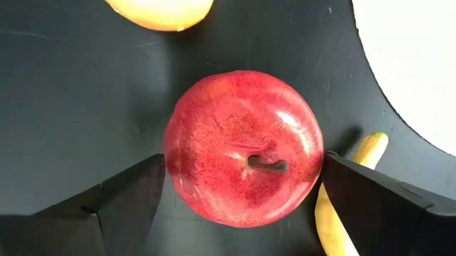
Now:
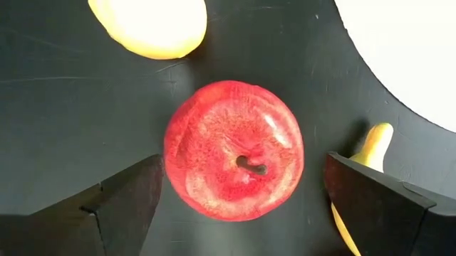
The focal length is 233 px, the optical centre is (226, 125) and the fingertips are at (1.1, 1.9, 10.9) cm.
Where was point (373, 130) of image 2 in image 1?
[368, 139]
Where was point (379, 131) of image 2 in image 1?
[374, 140]
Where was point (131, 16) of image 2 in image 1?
out of view
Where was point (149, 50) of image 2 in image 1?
[143, 14]
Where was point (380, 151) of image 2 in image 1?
[373, 160]
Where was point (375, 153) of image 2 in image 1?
[368, 162]
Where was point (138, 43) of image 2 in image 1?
[130, 4]
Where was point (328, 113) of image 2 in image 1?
[325, 116]
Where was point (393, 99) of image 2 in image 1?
[391, 109]
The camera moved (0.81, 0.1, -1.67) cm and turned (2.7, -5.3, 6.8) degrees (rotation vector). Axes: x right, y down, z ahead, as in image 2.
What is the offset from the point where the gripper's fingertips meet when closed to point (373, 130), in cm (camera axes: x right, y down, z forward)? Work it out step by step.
In image 1: (368, 139)
Lens distortion: small
Corrected for the turn = (368, 139) rotated by (-2.7, 5.3, -6.8) degrees = (401, 132)
Parallax in x = 401 - 373 = 28 px
Pixels from centre = 401 - 226 = 175 px
Depth = (focal length * move right - pixels from centre * move ahead) / parallax = (233 * 0.81 - 175 * (-1.67)) / 28 = (188.73 - (-292.25)) / 28 = 480.98 / 28 = 17.2 cm
Right of the camera: about 11.0 cm
Down from the camera: about 0.4 cm
From the fingertips = (right, down, depth) - fingertips = (11.0, 0.4, 17.2) - (1.1, 1.9, 10.9) = (9.9, -1.5, 6.3) cm
Between the fingers? no
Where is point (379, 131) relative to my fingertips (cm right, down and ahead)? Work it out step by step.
In image 1: (374, 140)
Lens distortion: small
Corrected for the turn = (374, 140) rotated by (-2.7, 5.3, -6.8) degrees = (408, 132)
Parallax in x = 408 - 379 = 29 px
Pixels from centre = 408 - 226 = 182 px
Depth = (focal length * move right - pixels from centre * move ahead) / parallax = (233 * 0.81 - 182 * (-1.67)) / 29 = (188.73 - (-303.94)) / 29 = 492.67 / 29 = 17.0 cm
Right of the camera = (x - centre x) * depth / focal length = (379 - 226) * 17.0 / 233 = 11.2 cm
Down from the camera = (y - centre y) * depth / focal length = (131 - 125) * 17.0 / 233 = 0.4 cm
From the fingertips = (right, down, depth) - fingertips = (11.2, 0.4, 17.0) - (1.1, 1.9, 10.9) = (10.1, -1.5, 6.1) cm
Between the fingers? no
